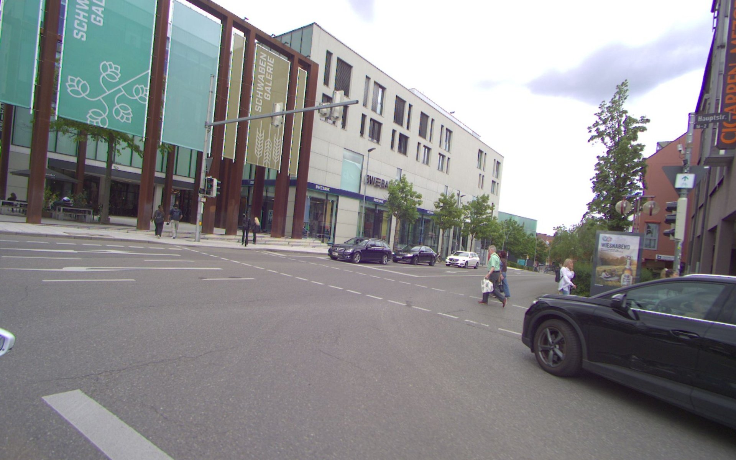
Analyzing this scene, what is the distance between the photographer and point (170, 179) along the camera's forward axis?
35.2 m

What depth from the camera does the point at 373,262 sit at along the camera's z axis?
23108 millimetres

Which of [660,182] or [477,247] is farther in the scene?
[477,247]

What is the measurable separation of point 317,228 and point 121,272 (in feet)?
89.3

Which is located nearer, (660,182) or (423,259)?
(423,259)

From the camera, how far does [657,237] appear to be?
104ft

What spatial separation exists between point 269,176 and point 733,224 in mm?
29783

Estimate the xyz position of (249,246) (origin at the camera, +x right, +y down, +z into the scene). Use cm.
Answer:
(-662, 33, 2084)

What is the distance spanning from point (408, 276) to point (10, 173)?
31.1 meters

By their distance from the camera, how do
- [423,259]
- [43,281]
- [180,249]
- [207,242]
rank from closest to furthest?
[43,281] → [180,249] → [207,242] → [423,259]

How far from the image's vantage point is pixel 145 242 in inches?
617

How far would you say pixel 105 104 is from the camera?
1795 centimetres

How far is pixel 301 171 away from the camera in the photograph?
27921 millimetres

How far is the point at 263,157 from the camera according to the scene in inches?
995

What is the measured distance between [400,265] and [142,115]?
53.4 ft

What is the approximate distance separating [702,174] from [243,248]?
17796 mm

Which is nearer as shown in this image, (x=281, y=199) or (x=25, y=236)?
(x=25, y=236)

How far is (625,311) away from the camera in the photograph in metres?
4.57

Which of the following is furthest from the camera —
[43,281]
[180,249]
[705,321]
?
[180,249]

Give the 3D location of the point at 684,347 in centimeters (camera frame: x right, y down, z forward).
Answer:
(330, 108, 396)

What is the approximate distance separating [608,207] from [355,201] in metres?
20.8

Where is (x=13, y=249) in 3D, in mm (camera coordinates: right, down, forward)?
(-9293, 226, 9859)

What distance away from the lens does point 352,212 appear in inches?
1425
